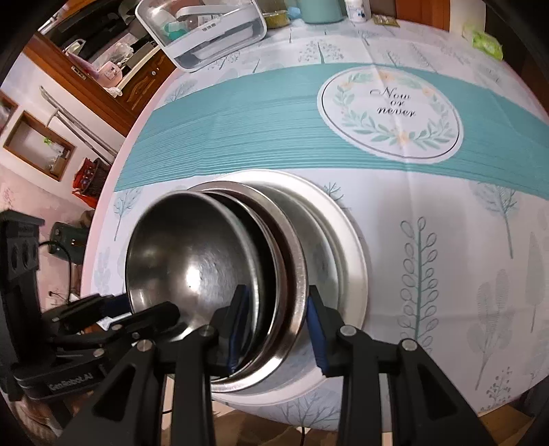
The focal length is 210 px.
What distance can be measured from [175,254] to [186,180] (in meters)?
0.153

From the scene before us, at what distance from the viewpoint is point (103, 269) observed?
0.278 metres

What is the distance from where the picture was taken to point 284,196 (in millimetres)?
182

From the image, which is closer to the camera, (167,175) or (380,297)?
(380,297)

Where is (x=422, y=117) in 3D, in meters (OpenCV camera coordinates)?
(0.183, -0.148, 0.182)

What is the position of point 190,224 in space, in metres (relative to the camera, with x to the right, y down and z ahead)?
(-0.058, -0.008, 0.135)

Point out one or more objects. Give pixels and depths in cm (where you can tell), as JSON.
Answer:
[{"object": "round table", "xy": [429, 247], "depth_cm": 15.0}, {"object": "white tray", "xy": [206, 31]}, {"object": "wide white plate", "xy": [357, 261], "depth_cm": 15.0}, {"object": "wreath medallion", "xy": [391, 113], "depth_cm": 19.6}, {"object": "shallow steel plate", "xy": [322, 254], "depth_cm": 15.8}]

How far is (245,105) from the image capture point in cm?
27.1

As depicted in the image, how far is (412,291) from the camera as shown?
0.476 feet

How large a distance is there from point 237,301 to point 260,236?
37 mm

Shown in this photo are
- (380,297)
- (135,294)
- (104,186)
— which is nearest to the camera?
(135,294)

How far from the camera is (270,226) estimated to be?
0.406ft

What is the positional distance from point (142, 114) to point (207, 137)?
34.9 centimetres

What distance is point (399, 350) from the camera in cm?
6.2

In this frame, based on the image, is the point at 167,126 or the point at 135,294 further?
the point at 167,126

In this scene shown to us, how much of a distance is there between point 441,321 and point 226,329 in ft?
0.573

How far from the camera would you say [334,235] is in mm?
162

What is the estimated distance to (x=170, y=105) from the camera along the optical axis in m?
0.360
